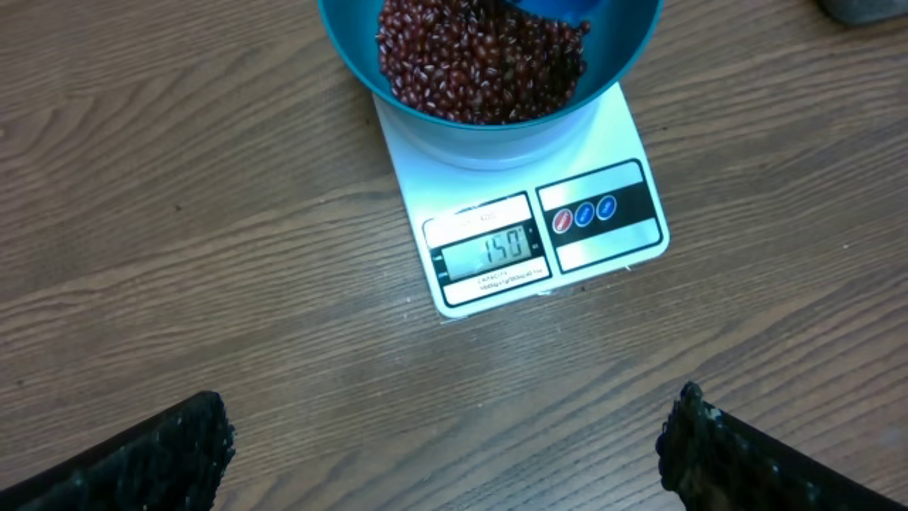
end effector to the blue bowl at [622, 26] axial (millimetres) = 202
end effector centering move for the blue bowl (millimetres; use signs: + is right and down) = (89, -75)
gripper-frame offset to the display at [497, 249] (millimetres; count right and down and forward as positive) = (26, 48, 186)
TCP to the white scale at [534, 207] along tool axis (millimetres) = 198
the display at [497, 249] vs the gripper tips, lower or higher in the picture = higher
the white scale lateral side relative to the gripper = right
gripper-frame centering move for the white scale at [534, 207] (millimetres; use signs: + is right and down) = (49, 26)
